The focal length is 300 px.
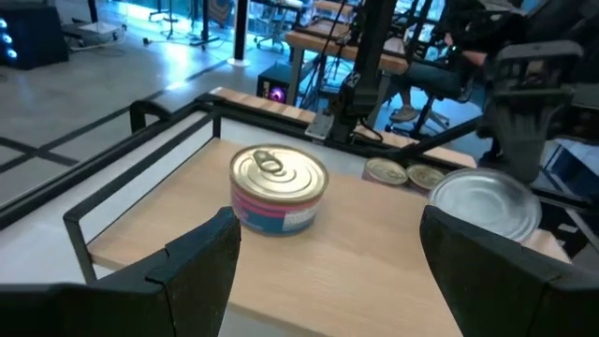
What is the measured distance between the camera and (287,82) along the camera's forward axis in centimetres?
232.4

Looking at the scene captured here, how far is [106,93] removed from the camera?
271.4 cm

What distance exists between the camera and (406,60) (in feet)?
6.518

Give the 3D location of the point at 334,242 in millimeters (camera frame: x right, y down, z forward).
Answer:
(28, 62, 263)

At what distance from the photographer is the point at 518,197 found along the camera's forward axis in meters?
0.272

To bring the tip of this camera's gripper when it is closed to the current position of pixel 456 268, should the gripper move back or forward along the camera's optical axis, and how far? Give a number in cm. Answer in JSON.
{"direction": "back", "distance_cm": 2.5}

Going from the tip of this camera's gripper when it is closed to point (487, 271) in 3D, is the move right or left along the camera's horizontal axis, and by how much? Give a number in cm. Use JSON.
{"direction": "right", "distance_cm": 3.4}

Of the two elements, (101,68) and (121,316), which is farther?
(101,68)

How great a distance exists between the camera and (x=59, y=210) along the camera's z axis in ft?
1.391

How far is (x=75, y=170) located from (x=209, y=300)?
519 mm

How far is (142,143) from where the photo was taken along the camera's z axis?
23.08 inches

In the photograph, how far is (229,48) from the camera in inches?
176.54

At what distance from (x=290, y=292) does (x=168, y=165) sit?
183 mm

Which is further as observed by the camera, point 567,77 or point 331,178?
point 331,178

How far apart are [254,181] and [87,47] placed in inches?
177.22

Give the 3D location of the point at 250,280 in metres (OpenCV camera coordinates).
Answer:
(-0.037, 0.077, 0.216)

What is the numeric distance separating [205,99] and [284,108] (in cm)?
22.2

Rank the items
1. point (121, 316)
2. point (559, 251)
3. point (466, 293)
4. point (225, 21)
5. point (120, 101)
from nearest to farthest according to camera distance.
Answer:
point (121, 316) → point (466, 293) → point (559, 251) → point (120, 101) → point (225, 21)

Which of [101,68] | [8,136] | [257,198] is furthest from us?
[101,68]

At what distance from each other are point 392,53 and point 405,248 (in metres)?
2.016

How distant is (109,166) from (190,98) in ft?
8.487

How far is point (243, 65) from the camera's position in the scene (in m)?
4.077

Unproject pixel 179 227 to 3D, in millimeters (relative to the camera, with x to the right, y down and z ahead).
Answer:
(-100, 45, 245)

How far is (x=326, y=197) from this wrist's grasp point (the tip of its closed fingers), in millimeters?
208

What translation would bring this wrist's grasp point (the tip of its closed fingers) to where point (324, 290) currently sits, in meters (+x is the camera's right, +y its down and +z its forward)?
(0.006, 0.067, 0.110)

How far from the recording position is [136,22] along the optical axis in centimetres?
483.9
